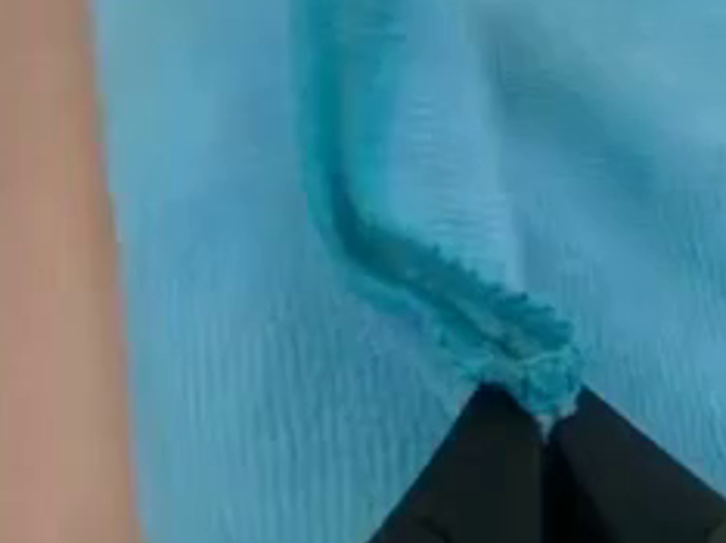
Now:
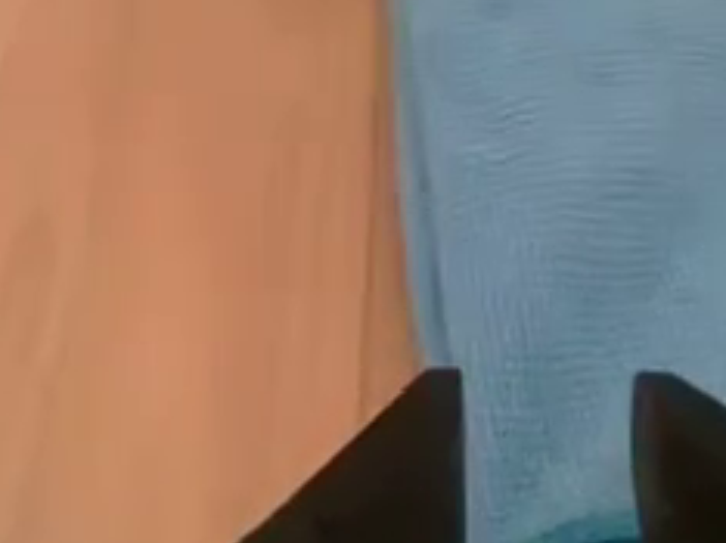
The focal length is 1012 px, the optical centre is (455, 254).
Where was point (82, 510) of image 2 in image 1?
out of view
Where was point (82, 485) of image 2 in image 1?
out of view
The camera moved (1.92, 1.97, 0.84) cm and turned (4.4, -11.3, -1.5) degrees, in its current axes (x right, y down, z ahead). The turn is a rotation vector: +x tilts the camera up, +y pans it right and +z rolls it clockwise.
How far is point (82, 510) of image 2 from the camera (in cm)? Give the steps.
In image 1: out of view, so can't triangulate
Depth by eye ≈ 14.7 cm
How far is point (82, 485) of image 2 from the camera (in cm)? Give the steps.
In image 1: out of view, so can't triangulate
Depth by eye ≈ 14.9 cm
